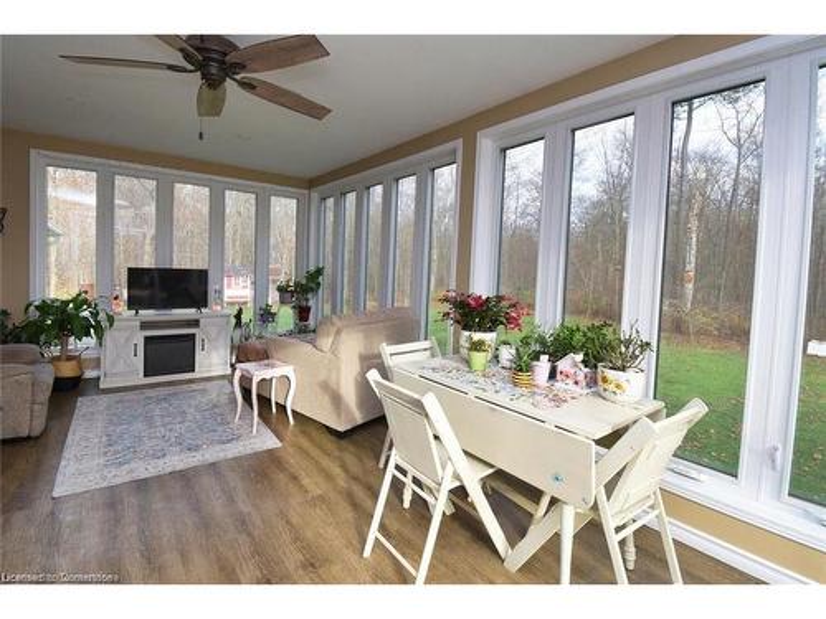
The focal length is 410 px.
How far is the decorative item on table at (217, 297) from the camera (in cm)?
523.4
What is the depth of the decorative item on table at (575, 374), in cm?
190.6
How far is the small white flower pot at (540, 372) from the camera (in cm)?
190.4
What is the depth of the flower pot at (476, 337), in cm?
219.4
